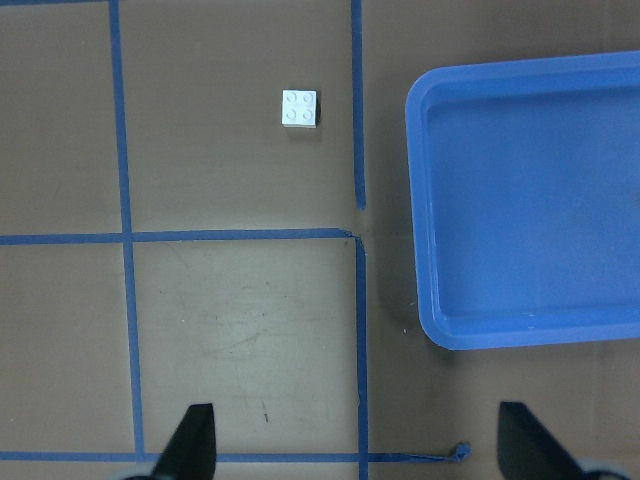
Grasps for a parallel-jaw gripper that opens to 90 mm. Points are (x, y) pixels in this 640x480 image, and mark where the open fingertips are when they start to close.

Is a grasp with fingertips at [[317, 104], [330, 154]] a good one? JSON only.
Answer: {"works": false, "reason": "finger_hits_object"}

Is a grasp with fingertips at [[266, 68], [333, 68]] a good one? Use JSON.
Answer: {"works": false, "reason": "misses"}

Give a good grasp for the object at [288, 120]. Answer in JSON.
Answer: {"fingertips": [[273, 110], [326, 110]]}

